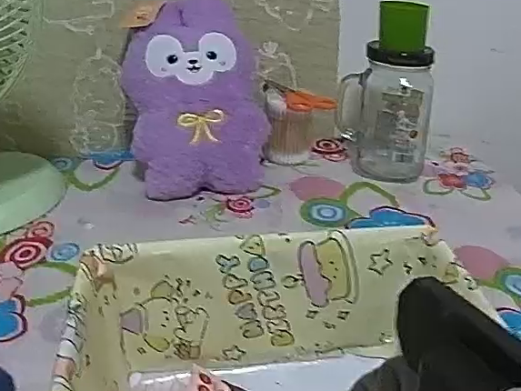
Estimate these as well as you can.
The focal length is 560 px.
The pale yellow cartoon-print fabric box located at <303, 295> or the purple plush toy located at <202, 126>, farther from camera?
That would be the purple plush toy.

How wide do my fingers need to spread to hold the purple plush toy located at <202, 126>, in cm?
12.0 centimeters wide.

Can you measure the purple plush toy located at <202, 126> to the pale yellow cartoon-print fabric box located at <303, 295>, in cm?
Around 26.4 centimeters.

